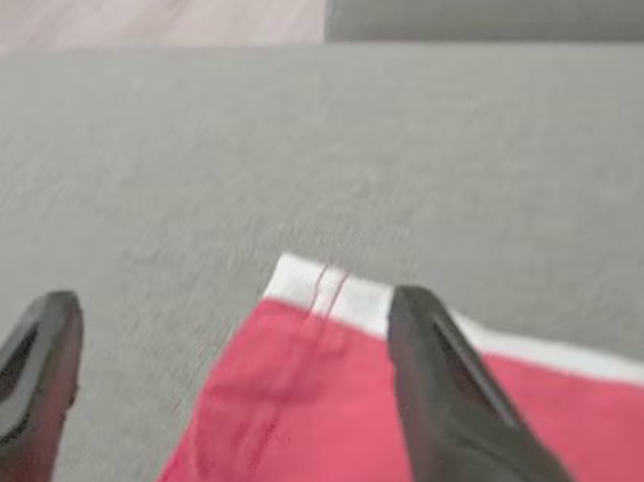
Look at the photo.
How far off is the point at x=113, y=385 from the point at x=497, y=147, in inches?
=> Straight line: 6.8 in.
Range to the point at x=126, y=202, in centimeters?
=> 35.1 cm.
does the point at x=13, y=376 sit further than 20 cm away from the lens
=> no
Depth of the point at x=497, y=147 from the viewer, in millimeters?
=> 315 mm from the camera.
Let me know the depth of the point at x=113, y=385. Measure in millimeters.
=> Looks like 278 mm.
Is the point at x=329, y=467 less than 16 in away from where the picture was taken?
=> yes
